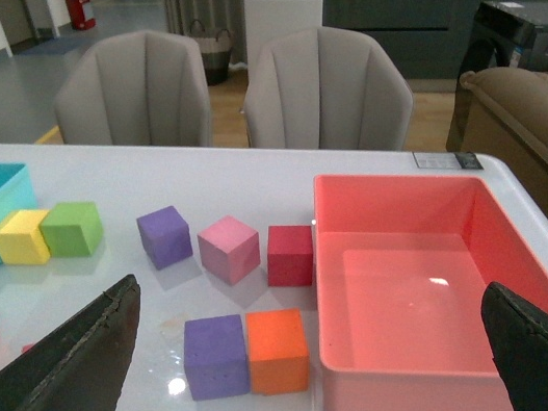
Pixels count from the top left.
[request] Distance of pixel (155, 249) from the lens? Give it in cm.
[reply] 57.8 centimetres
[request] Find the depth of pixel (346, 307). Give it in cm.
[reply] 53.3 centimetres
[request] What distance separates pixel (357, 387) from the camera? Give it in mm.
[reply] 365 millimetres
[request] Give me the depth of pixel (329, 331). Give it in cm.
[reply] 50.3 centimetres
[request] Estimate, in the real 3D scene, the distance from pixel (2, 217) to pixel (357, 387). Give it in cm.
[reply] 54.6 centimetres
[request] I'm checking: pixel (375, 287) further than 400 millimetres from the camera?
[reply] Yes
